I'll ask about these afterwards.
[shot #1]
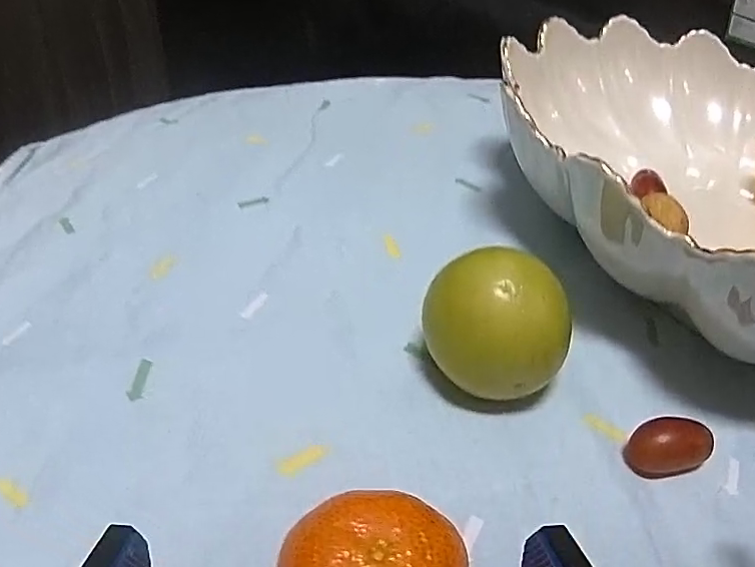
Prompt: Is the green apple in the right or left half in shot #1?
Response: Right.

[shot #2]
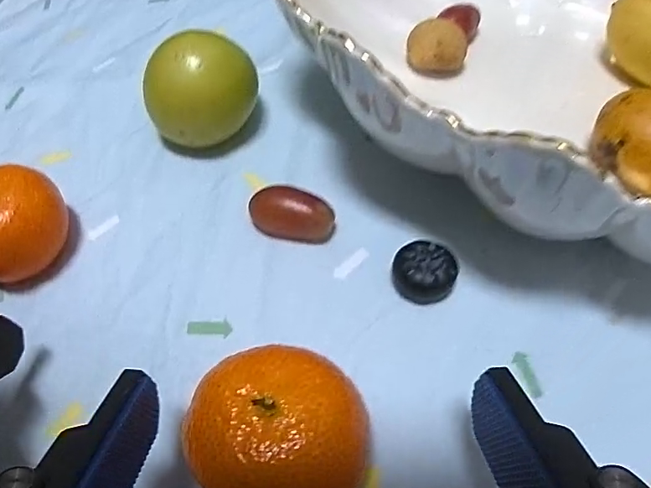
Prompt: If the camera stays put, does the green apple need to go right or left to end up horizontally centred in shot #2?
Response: Right.

